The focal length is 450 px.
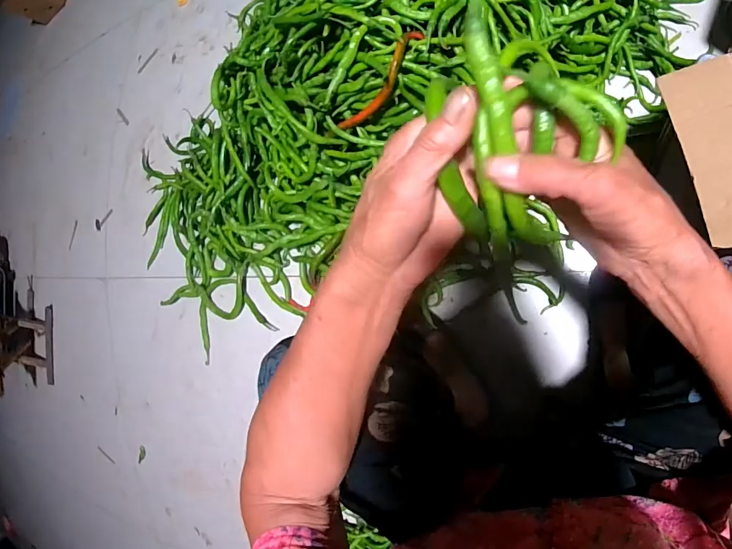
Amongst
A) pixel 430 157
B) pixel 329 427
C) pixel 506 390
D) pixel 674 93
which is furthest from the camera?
pixel 506 390

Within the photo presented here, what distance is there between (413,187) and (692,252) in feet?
0.529

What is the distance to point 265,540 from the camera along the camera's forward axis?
0.947 ft

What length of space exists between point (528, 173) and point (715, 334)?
0.507ft

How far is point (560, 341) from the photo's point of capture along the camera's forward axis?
0.685m

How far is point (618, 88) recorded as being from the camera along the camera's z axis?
2.108ft

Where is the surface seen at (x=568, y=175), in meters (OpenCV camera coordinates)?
(0.100, -0.051, 0.204)

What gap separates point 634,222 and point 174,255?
3.129 ft

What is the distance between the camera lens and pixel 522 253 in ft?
2.272

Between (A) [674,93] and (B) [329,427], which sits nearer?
(B) [329,427]

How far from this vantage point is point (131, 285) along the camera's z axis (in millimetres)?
1024

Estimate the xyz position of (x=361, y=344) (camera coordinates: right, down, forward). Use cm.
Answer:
(-0.4, 4.5, 29.0)

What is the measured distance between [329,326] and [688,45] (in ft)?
2.693

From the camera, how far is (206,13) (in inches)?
38.70

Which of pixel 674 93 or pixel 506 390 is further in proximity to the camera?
pixel 506 390

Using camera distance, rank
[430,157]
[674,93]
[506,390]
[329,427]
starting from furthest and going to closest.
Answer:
[506,390] > [674,93] > [329,427] > [430,157]

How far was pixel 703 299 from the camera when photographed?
0.202m

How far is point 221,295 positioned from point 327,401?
662 millimetres

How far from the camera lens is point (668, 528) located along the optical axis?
248 millimetres

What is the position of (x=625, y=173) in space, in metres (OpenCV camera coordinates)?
(0.132, -0.054, 0.198)

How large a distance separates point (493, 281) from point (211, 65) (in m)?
0.835

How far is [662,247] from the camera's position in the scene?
20.3cm
